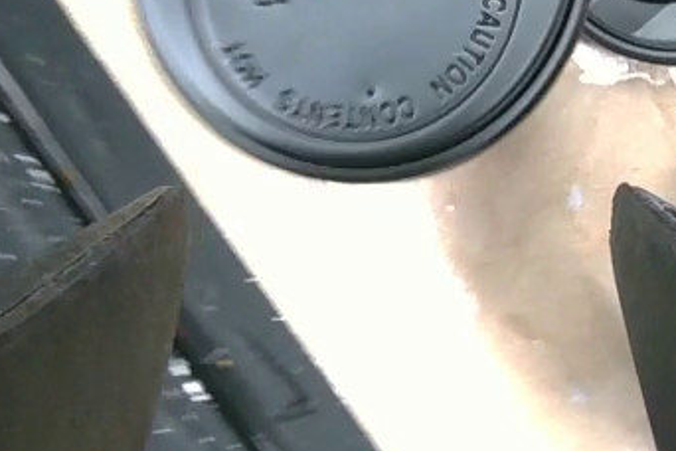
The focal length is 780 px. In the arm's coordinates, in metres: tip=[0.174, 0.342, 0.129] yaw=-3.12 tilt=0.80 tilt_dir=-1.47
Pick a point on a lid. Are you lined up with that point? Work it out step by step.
Lid: at (370, 40)
Going straight down, the gripper lands at: (429, 136)
Offset right in the image ≈ -0.003 m
Offset up in the image ≈ 0.031 m
Image right, in the arm's axes = (cos(yaw), sin(yaw)) = (cos(-3.12), sin(-3.12)) = (-1.000, -0.022)
Image up, in the arm's axes = (-sin(yaw), cos(yaw)) = (0.022, -1.000)
Move = offset right · image right + offset up · image up = -0.003 · (-1.000, -0.022) + 0.031 · (0.022, -1.000) = (0.004, -0.031) m
Target = tip + move = (0.174, 0.342) + (0.004, -0.031) = (0.178, 0.311) m
Distance to move = √(0.004² + (-0.031)²) = 0.031 m
Lined up (within 0.02 m)? 0.031 ≥ 0.02, so no
